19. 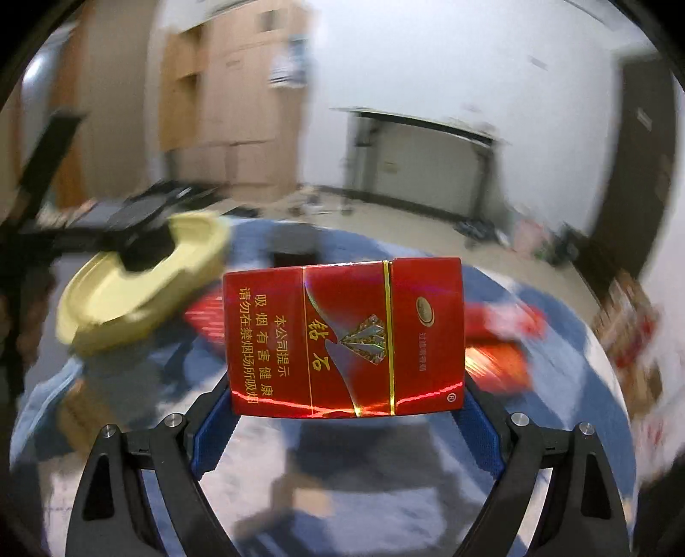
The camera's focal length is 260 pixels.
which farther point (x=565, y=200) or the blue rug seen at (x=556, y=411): point (x=565, y=200)
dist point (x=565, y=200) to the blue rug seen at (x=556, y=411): 2.04 m
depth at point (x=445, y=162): 1.62 m
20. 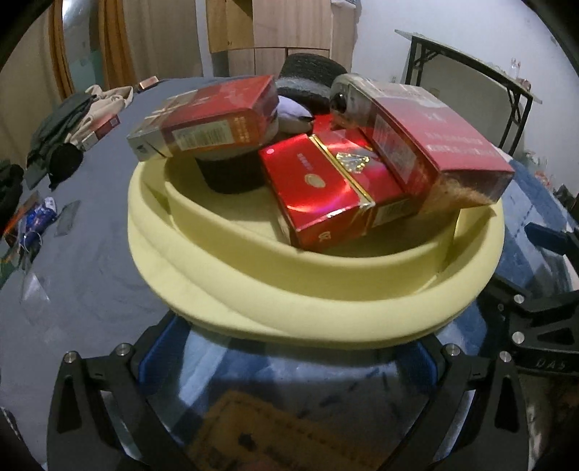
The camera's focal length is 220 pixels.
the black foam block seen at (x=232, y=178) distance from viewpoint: 0.12 m
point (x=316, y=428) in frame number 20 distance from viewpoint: 0.07 m
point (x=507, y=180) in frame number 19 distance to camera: 1.51 m
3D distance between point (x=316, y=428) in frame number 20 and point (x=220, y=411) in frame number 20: 0.04 m
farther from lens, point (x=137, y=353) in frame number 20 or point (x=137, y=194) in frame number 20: point (x=137, y=194) in frame number 20
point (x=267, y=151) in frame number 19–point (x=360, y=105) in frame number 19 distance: 0.75 m
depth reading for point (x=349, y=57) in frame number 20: 1.31 m
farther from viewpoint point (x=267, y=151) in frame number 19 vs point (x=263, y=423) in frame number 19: point (x=267, y=151) in frame number 19
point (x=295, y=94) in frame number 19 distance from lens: 1.48 m
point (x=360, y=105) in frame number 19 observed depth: 1.56 m
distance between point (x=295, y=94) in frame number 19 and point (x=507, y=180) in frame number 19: 1.64 m
